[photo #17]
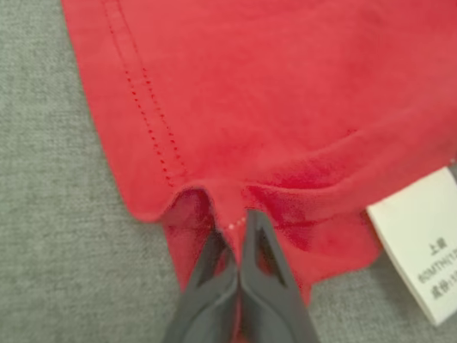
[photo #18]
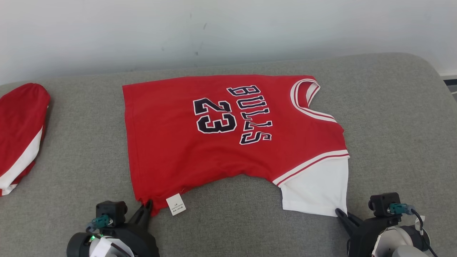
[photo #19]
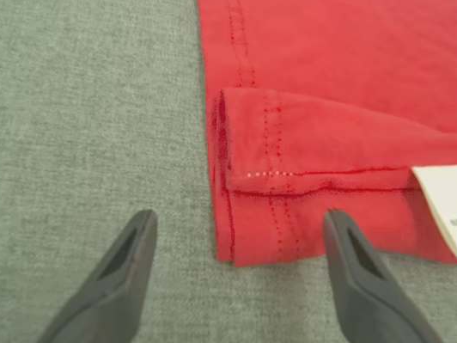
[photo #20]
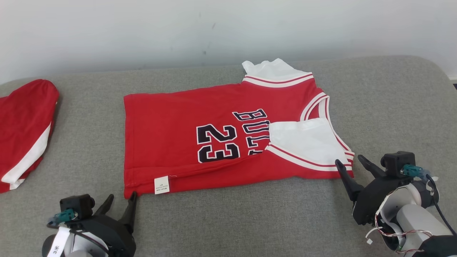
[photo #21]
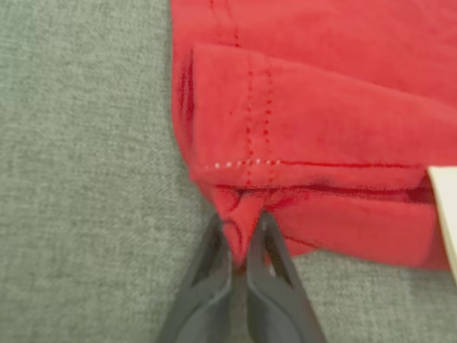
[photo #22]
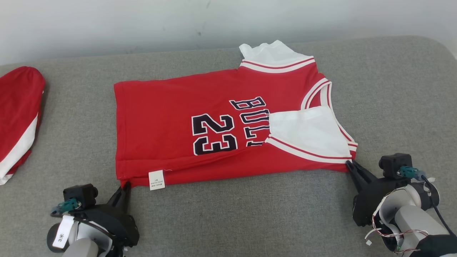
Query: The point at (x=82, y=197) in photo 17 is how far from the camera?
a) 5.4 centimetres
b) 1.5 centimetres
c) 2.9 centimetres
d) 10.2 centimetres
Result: d)
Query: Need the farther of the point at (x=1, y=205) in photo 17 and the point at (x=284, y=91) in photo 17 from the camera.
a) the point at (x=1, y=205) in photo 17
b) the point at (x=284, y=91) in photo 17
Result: b)
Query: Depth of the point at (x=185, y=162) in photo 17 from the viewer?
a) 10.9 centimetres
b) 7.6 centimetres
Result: a)
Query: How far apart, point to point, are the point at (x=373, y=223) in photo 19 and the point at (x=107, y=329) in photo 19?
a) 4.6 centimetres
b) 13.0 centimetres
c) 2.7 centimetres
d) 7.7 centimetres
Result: d)
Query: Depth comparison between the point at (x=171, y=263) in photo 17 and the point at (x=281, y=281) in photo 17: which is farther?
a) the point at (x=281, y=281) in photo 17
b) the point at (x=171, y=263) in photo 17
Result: b)
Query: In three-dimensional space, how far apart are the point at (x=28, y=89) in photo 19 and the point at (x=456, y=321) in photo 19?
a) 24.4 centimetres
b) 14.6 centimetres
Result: b)
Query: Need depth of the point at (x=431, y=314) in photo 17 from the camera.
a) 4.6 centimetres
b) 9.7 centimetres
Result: b)
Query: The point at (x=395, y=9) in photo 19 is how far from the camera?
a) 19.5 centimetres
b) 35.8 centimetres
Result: a)
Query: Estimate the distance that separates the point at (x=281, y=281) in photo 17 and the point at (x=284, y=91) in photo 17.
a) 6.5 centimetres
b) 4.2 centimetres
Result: a)
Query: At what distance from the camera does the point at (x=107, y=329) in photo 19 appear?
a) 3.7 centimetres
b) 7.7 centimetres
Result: b)
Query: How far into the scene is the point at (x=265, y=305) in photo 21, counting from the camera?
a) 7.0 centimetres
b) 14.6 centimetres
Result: a)
